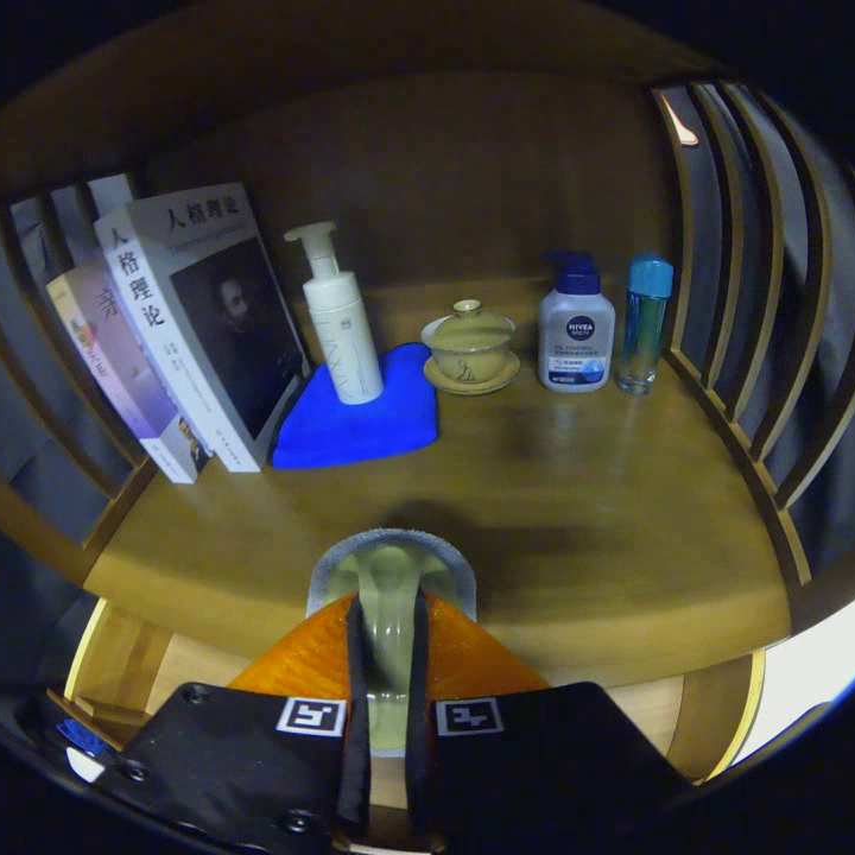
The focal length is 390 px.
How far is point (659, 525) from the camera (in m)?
0.200
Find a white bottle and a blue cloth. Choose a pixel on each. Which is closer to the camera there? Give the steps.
White bottle: pixel (574, 306), depth ≈ 25.7 cm
Blue cloth: pixel (331, 435), depth ≈ 30.3 cm
Depths: 25.7 < 30.3
Closer to the camera: white bottle
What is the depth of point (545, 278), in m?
0.325
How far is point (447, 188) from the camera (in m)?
0.273
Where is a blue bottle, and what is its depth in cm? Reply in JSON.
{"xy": [648, 292], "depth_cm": 22.7}
